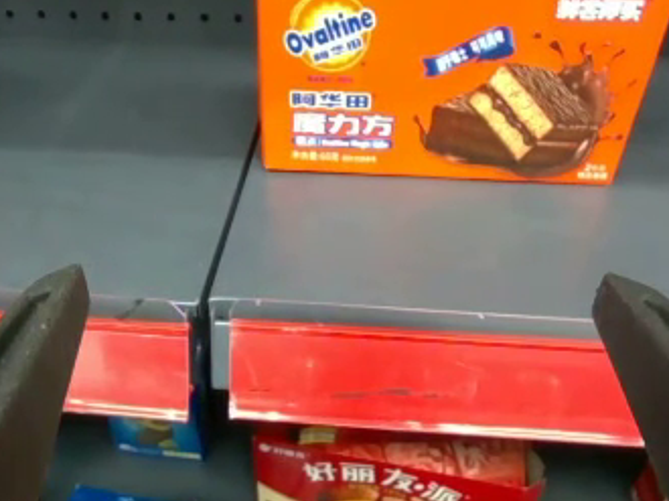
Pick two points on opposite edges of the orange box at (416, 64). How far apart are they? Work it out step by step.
True span ~ 16.5 cm
Endpoints: (260, 64), (653, 64)
Span in the image = 653 - 260 = 393 px
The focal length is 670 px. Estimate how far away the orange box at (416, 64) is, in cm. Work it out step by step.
Depth = focal length * true span / span in the image = 670 * 16.5 / 393 = 28.1 cm
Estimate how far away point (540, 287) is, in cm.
26.1
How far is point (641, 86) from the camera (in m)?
0.282
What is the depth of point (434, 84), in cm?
28.9
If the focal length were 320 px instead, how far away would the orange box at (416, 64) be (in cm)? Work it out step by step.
Depth = focal length * true span / span in the image = 320 * 16.5 / 393 = 13.4 cm
